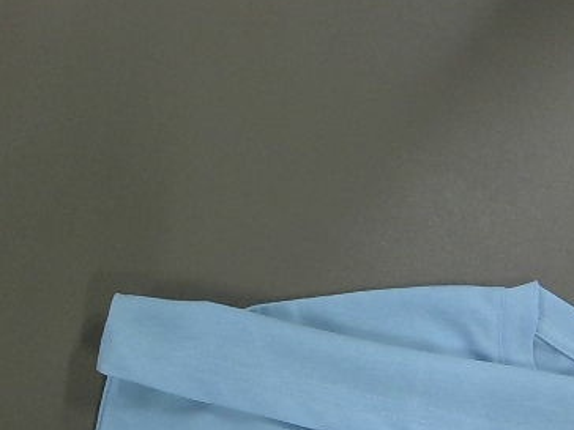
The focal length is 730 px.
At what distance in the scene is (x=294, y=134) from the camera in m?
0.36

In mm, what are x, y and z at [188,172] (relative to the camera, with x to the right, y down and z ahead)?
(-46, -20, 345)

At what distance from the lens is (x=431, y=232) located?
0.36m

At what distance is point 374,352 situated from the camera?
1.077 ft

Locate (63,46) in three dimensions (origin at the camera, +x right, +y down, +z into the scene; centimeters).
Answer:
(-10.7, -8.1, 35.1)

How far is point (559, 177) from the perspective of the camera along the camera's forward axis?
0.39 metres

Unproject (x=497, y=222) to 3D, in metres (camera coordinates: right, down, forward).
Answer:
(0.104, 0.004, 0.371)

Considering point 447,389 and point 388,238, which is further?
point 388,238

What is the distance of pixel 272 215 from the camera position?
0.35 metres

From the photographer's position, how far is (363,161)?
0.37 metres

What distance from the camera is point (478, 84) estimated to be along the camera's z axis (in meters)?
0.39

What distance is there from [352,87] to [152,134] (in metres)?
0.10

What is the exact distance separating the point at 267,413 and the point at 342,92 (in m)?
0.17

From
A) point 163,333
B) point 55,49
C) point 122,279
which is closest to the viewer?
point 163,333

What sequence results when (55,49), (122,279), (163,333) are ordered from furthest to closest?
(55,49) → (122,279) → (163,333)

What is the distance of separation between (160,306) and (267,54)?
0.474 feet

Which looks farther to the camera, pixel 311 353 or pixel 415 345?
pixel 415 345

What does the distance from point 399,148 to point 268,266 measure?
3.62 inches

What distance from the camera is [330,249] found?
13.68 inches

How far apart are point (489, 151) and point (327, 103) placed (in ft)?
0.28

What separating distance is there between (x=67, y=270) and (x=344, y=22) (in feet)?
0.63

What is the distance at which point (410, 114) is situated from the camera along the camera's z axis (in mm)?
380
